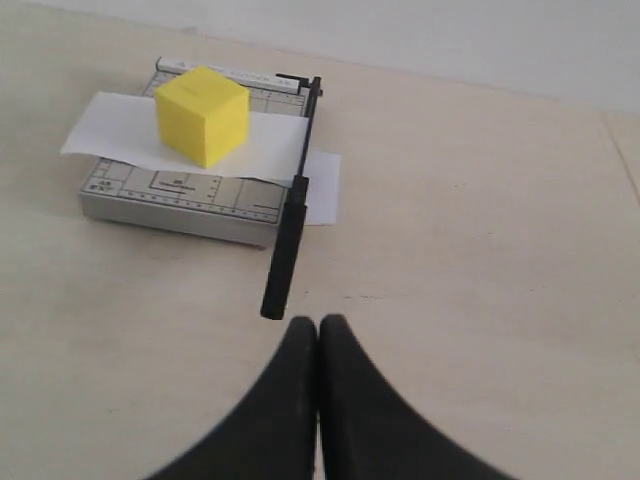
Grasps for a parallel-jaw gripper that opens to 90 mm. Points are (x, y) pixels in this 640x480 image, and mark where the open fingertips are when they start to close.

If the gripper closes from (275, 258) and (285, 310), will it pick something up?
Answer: No

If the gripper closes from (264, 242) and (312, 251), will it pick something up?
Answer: Yes

